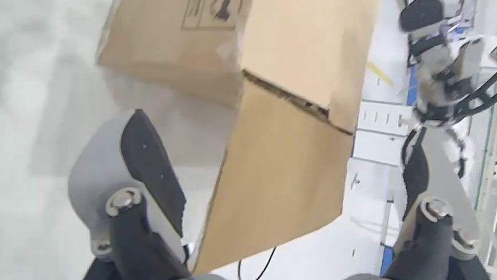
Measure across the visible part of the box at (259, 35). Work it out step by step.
Actual size ≈ 32.3 cm
Edge pixels: (114, 3), (365, 59)
Size in the image = sqrt((365 - 114)^2 + (59 - 3)^2) = 257 px
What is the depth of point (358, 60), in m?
0.402
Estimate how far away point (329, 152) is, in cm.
32.9
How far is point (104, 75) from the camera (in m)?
0.246
